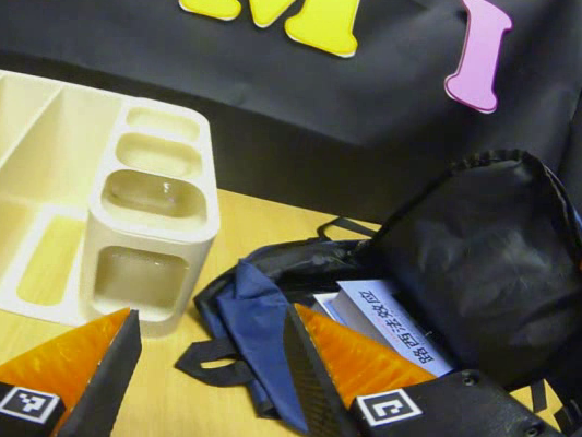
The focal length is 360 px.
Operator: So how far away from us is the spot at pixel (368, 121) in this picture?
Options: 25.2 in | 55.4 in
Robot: 25.2 in
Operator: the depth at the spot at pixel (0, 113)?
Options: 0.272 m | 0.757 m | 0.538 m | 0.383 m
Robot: 0.272 m
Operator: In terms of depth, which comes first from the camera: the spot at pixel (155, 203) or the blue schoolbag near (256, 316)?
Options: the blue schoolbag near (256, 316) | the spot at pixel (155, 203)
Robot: the spot at pixel (155, 203)
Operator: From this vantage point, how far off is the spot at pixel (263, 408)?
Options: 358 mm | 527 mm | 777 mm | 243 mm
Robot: 243 mm
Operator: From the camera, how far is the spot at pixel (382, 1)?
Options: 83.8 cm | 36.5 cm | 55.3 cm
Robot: 55.3 cm
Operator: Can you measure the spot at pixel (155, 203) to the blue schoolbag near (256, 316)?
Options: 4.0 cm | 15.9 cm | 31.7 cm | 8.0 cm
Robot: 15.9 cm
